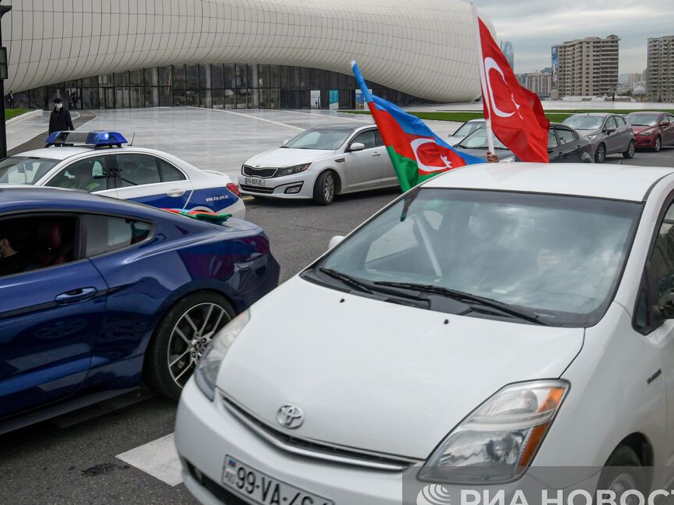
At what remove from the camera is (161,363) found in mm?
5077

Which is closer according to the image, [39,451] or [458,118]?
[39,451]

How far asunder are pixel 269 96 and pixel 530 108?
6756 centimetres

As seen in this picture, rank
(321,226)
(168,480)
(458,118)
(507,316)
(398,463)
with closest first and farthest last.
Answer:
(398,463) → (507,316) → (168,480) → (321,226) → (458,118)

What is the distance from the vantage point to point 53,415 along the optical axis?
14.9ft

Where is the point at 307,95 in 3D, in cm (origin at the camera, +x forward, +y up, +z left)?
(7758, 1407, 255)

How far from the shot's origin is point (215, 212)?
424 inches

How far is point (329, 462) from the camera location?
8.99 ft

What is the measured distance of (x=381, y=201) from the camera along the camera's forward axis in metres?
16.5

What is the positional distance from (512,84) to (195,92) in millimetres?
63765

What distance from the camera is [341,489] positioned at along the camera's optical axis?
2.65 metres

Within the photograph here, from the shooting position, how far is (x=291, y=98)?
250 ft

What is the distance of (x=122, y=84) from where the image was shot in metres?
65.5

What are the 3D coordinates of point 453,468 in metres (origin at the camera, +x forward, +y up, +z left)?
(2.59, -0.66, -0.36)

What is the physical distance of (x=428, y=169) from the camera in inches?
329

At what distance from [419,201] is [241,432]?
172cm

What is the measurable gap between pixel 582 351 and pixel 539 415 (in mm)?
358

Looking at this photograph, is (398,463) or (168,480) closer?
(398,463)

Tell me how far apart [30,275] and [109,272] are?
1.44 ft

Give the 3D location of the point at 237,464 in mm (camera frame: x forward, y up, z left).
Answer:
(2958, -730, 339)

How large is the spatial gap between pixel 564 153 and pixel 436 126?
24306mm

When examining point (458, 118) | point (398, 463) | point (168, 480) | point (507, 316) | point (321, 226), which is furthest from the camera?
point (458, 118)

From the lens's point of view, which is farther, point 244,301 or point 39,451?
point 244,301
